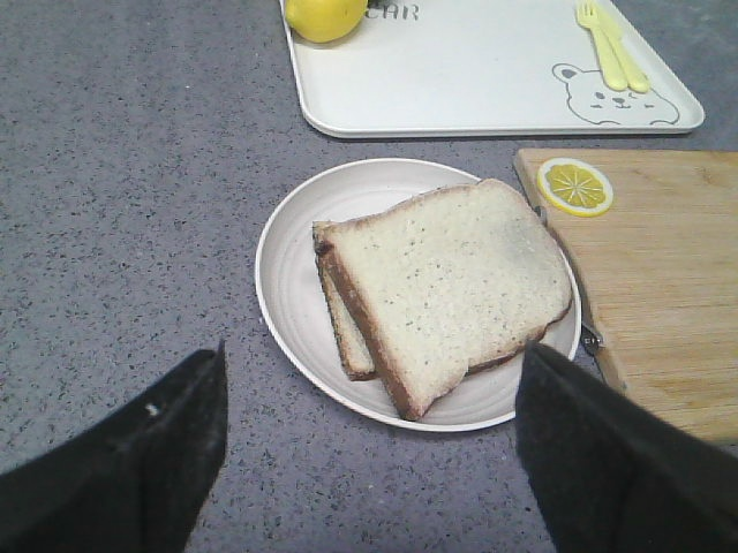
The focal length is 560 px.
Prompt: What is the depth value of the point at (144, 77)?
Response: roughly 45.4cm

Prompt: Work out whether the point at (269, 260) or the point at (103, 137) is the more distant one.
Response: the point at (103, 137)

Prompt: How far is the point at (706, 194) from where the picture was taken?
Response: roughly 46.1cm

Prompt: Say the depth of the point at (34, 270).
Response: roughly 33.1cm

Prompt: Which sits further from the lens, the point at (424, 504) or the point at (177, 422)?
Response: the point at (424, 504)

